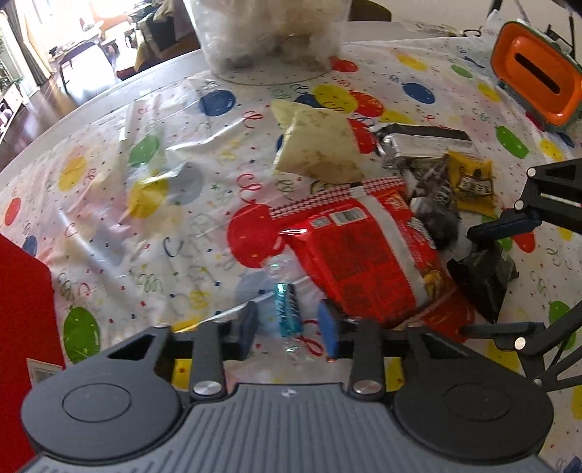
Between the spot at column 210, row 256 and the spot at column 100, row 70, the one closer to the camera is the spot at column 210, row 256.
Between the spot at column 417, row 193 and the spot at column 320, row 62, the one closer to the camera is the spot at column 417, row 193.
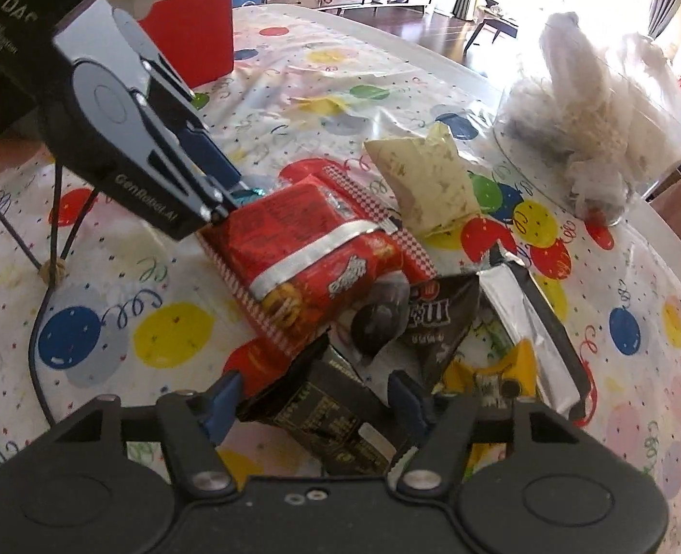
Between the spot at column 509, row 34 and the spot at column 240, row 157, the one closer to the camera is the spot at column 240, row 157.
Between the spot at column 505, row 106 and the spot at column 43, row 305, the one closer to the camera is the spot at column 43, row 305.
